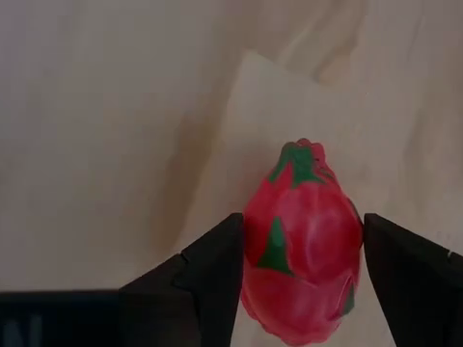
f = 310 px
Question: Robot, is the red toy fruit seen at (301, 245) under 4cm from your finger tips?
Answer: Yes

